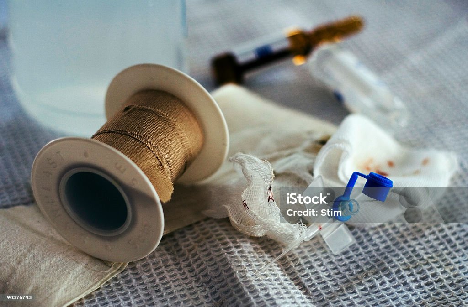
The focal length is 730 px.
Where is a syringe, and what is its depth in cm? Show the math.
Pixel: (280, 48)
Edge pixels: (213, 70), (363, 21)
Size in pixels = sqrt((363 - 213)^2 + (70 - 21)^2) = 158 px
True size ≈ 9.1 cm
Distance = focal length * true size / size in pixels = 730 * 9.1 / 158 = 42.0 cm
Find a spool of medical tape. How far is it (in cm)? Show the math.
Pixel: (114, 179)
Edge pixels: (63, 236), (201, 86)
Size in pixels = sqrt((201 - 63)^2 + (236 - 86)^2) = 204 px
True size ≈ 7.9 cm
Distance = focal length * true size / size in pixels = 730 * 7.9 / 204 = 28.3 cm
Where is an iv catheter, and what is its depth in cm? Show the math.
Pixel: (348, 209)
Edge pixels: (263, 267), (384, 176)
Size in pixels = sqrt((384 - 263)^2 + (267 - 176)^2) = 151 px
True size ≈ 6.3 cm
Distance = focal length * true size / size in pixels = 730 * 6.3 / 151 = 30.5 cm
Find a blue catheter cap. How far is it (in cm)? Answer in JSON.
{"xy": [377, 186], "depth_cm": 29.4}
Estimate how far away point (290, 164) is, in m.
0.323
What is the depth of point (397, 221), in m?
0.322
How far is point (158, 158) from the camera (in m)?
0.286
